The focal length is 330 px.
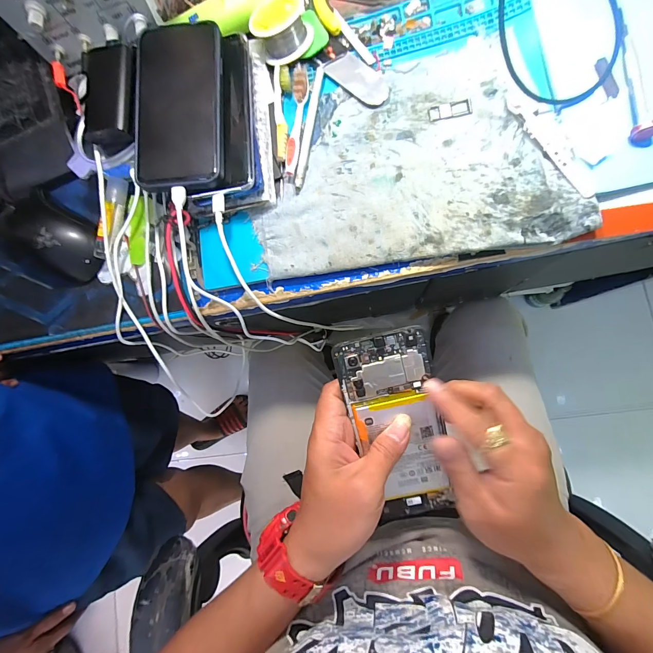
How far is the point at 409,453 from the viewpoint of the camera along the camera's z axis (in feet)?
0.902

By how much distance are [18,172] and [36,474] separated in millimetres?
341

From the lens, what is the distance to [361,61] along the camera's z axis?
32.6 cm

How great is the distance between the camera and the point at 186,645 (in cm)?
27.1

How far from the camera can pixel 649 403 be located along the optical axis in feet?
3.417

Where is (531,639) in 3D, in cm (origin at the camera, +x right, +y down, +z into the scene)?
(13.8, 21.1, 22.2)

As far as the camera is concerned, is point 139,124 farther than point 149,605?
No

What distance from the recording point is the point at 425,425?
269 mm

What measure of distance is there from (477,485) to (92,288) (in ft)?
1.377

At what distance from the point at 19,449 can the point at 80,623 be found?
1478 mm

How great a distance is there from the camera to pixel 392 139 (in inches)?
12.57

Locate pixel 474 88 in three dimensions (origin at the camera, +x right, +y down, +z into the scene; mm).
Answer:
(139, -224, 310)

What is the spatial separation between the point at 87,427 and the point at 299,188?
0.413 m

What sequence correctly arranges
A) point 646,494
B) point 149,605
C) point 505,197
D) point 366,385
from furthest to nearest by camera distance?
point 646,494 > point 149,605 > point 505,197 > point 366,385

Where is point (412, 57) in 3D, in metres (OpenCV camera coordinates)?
(0.083, -0.261, 0.320)

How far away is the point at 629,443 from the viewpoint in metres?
1.111

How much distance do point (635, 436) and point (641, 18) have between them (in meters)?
1.268

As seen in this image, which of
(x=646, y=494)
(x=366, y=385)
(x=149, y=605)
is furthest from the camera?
(x=646, y=494)

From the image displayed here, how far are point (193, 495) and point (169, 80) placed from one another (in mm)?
771

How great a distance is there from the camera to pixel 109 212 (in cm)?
34.4

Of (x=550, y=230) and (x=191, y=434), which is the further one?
(x=191, y=434)

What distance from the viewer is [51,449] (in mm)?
387

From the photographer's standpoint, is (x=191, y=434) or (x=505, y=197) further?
(x=191, y=434)
